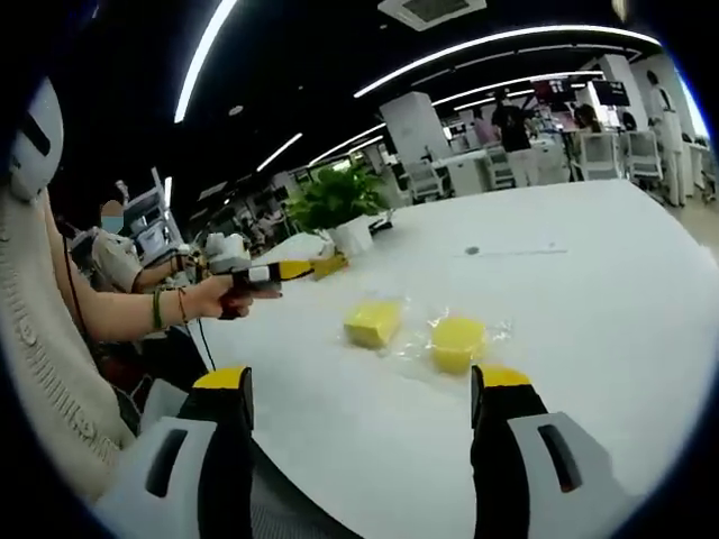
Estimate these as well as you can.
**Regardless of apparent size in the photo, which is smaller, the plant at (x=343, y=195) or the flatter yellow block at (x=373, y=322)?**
The flatter yellow block.

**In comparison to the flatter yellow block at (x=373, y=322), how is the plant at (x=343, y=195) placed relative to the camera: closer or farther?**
Farther.

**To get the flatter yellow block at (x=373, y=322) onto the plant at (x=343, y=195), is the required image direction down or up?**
Up.

